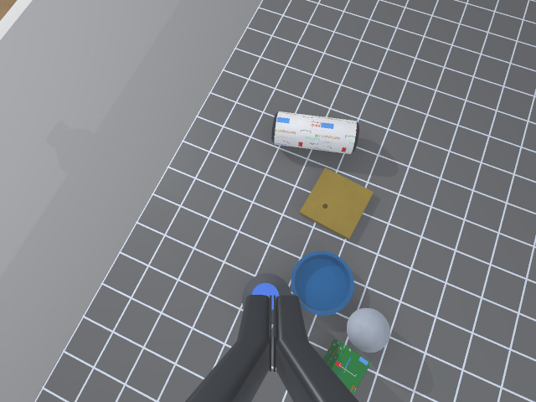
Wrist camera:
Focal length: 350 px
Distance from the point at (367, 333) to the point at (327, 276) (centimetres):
10.1
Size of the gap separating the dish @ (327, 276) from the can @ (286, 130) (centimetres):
16.1
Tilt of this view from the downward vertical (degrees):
18
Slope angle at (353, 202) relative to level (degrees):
0
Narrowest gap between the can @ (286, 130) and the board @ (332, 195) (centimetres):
2.6
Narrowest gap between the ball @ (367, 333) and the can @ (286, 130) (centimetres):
23.5
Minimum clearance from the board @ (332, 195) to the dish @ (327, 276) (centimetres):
3.5
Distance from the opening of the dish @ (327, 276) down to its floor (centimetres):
1.4
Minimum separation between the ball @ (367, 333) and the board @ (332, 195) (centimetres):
10.2
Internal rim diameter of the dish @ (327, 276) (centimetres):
8.2
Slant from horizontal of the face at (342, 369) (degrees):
0
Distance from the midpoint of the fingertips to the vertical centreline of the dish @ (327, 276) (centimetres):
7.5
